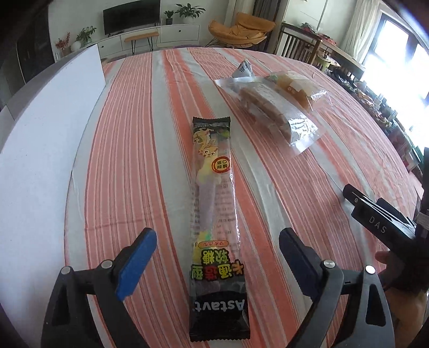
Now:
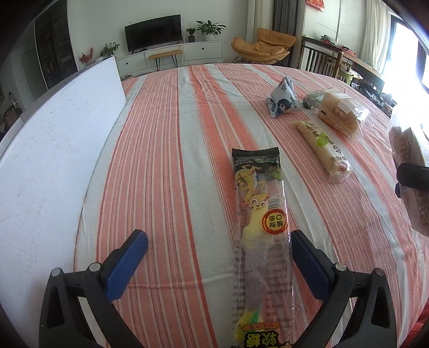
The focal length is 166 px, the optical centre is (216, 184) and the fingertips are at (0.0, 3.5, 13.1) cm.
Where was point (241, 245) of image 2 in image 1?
[196, 183]
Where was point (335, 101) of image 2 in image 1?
[289, 81]
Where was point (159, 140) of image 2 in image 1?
[135, 115]
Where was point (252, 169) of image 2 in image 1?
[207, 130]
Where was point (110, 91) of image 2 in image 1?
[91, 76]
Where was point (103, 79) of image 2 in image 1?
[86, 67]
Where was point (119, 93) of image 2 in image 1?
[99, 77]
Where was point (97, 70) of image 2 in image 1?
[82, 59]
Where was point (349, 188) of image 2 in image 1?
[295, 149]
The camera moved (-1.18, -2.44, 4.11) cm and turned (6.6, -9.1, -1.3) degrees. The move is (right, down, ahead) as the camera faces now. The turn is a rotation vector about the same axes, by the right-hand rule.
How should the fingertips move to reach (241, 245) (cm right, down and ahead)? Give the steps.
In image 1: (196, 183)
Lens distortion: too large to triangulate
Depth ≈ 10.4 cm
Right of the camera ≈ 1.7 cm
Down from the camera ≈ 4.1 cm
Offset = (right, down, depth) − fingertips = (1.7, 4.1, 10.4) − (0.0, 3.5, 13.1) = (1.7, 0.6, -2.7) cm
Between the fingers? maybe
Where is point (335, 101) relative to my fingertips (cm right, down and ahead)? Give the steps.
In image 1: (289, 81)
Lens distortion: too large to triangulate
Depth ≈ 16.7 cm
Right of the camera ≈ 16.9 cm
Down from the camera ≈ -11.7 cm
Offset = (right, down, depth) − fingertips = (16.9, -11.7, 16.7) − (0.0, 3.5, 13.1) = (16.9, -15.2, 3.6) cm
Between the fingers? no
